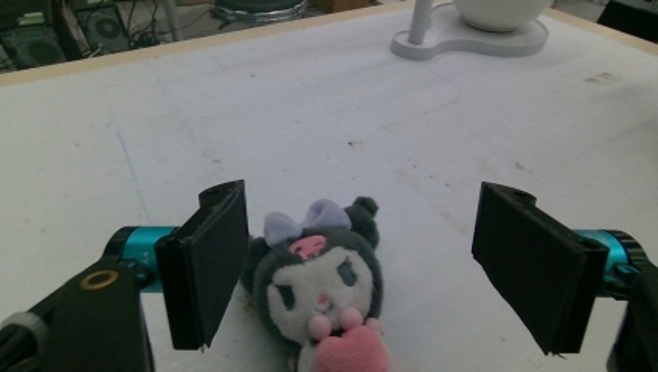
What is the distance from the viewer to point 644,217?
252mm

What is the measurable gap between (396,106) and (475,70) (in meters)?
0.14

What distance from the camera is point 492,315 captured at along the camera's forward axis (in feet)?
0.63

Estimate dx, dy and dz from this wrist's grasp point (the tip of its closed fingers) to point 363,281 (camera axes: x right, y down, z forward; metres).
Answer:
(0.005, 0.036, 0.035)

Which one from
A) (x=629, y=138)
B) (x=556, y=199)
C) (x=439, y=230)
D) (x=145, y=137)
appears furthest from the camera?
(x=629, y=138)

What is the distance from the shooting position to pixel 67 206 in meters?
0.23

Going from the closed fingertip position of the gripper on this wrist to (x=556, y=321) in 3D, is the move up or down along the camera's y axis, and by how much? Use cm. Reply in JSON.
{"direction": "down", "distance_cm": 2.2}

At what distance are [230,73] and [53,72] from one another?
0.620 ft

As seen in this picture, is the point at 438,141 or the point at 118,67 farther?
the point at 118,67

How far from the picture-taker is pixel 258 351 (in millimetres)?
172

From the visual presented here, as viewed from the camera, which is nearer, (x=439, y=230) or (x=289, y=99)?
(x=439, y=230)

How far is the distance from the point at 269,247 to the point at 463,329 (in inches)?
4.59

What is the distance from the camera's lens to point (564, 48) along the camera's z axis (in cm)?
46.8

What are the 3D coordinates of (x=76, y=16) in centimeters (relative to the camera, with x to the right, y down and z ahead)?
(-96.8, -65.2, 128.7)

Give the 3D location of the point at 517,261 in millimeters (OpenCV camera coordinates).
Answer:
(47, 19, 83)

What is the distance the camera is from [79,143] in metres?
0.28

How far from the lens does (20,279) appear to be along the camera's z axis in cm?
19.2

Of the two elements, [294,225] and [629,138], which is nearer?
[294,225]

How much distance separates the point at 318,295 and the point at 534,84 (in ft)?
1.27

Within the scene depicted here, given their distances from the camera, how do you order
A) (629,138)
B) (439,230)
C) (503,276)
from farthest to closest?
(629,138), (439,230), (503,276)

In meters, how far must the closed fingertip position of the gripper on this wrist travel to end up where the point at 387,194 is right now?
0.15

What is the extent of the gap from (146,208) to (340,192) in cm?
13.8

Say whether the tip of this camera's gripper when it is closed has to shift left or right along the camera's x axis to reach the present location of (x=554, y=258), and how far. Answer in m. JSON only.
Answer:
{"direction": "right", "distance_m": 0.038}

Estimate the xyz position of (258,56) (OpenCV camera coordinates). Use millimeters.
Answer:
(-83, -155, 404)

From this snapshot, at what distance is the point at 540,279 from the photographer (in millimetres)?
75

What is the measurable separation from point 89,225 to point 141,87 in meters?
0.18

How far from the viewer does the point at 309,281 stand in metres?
0.14
